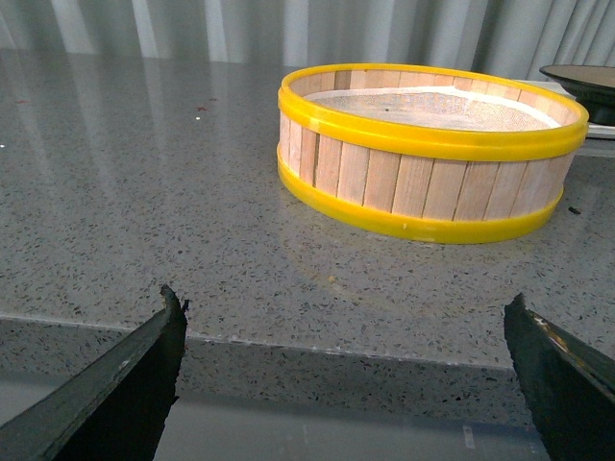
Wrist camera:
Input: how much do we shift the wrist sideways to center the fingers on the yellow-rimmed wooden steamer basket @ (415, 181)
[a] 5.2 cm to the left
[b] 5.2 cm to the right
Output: b
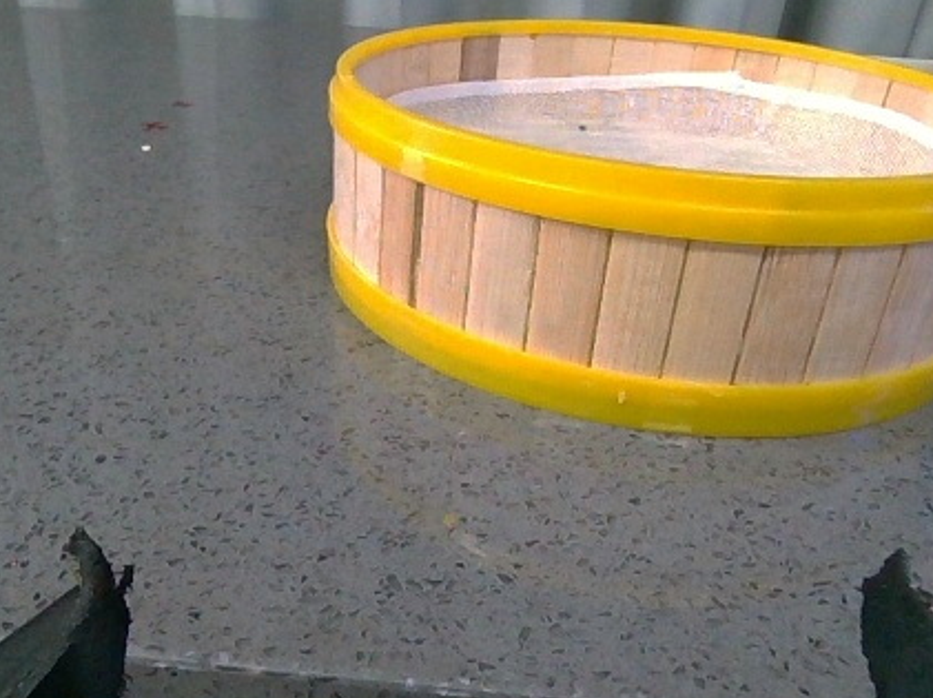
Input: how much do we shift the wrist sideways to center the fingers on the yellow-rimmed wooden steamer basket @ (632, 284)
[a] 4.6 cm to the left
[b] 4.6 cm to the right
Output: b
